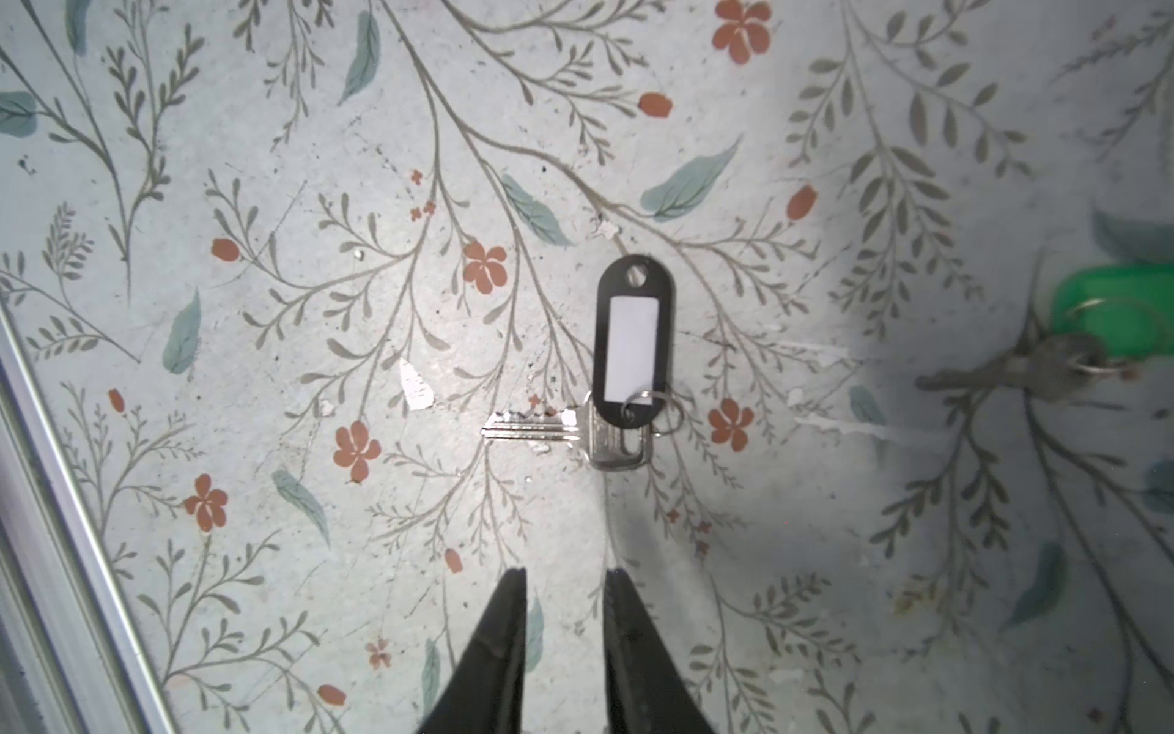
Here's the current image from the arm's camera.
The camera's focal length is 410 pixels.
Suppose the fingers open to 1 cm. Is the black-rimmed tag narrow enough to slip between them? -> No
In the photo, does the black-rimmed tag lie right or left of the small silver metal key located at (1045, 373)? -> Left
